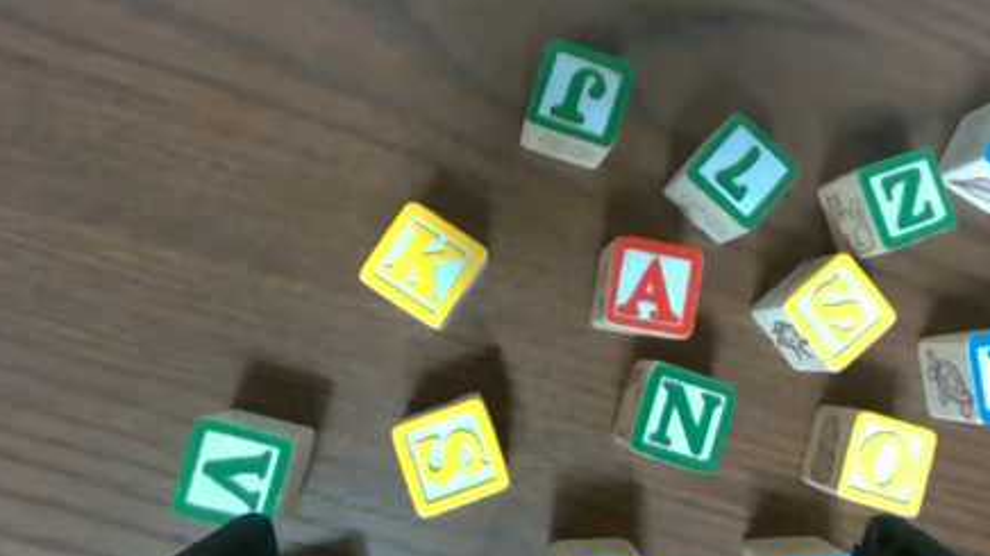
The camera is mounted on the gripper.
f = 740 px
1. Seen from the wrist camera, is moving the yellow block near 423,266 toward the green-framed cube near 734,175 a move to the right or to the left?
Right.
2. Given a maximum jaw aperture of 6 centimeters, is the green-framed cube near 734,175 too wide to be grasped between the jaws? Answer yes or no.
No.
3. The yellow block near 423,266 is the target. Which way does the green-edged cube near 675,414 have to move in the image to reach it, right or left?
Left.
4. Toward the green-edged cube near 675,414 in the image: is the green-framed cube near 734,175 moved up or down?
Down.
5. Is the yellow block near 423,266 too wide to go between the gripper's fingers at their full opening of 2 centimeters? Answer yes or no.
Yes.
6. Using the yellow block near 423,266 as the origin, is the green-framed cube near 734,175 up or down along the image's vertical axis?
Up.
